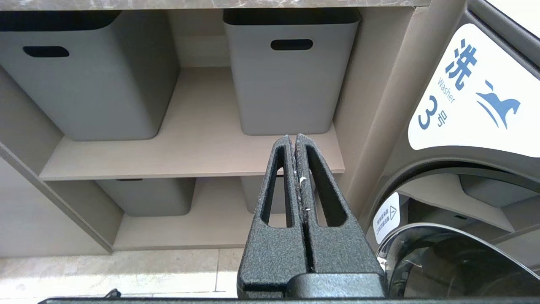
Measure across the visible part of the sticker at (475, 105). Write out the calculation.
Real size ≈ 9.8 cm
Opposite edges: (473, 146), (481, 31)
Size in the image = √((481 - 473)² + (146 - 31)²) = 115 px
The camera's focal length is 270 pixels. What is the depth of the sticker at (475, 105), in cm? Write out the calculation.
Distance = focal length · real size / size in the image = 270 · 9.8 / 115 = 23.0 cm
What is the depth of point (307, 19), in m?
0.537
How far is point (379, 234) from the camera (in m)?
0.421
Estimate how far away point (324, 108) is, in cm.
63.4
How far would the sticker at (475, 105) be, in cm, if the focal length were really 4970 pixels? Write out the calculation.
Distance = focal length · real size / size in the image = 4970 · 9.8 / 115 = 423.5 cm
